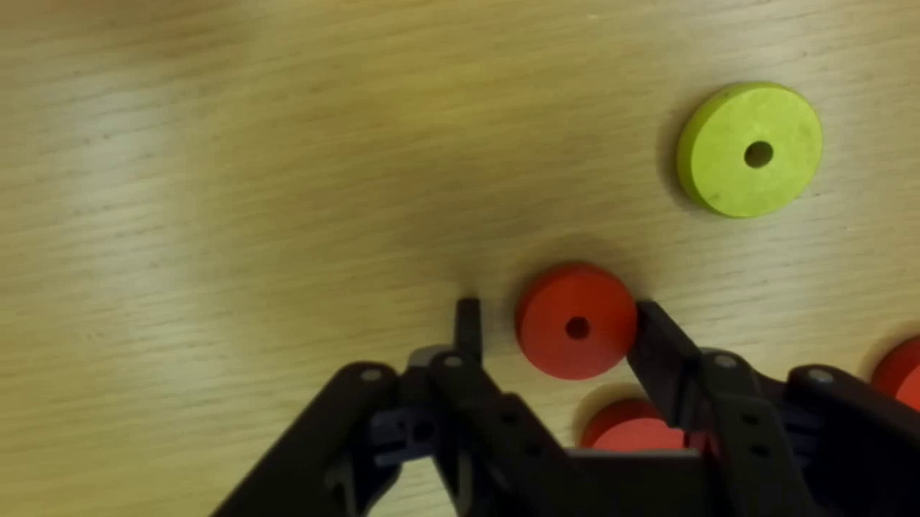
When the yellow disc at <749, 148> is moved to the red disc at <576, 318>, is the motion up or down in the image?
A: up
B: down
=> B
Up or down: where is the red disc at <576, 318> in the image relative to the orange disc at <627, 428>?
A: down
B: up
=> B
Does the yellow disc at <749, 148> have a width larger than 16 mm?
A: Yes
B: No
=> A
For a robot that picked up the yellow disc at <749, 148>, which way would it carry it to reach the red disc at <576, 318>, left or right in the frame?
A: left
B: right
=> A
